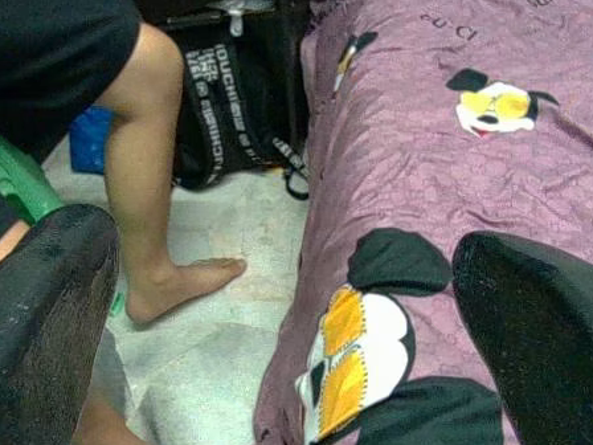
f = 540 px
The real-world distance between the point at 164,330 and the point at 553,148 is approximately 0.712 m.
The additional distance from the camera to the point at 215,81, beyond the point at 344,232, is 0.568 m.
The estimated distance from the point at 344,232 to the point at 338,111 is 0.282 m.
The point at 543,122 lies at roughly 0.651 m from the camera.
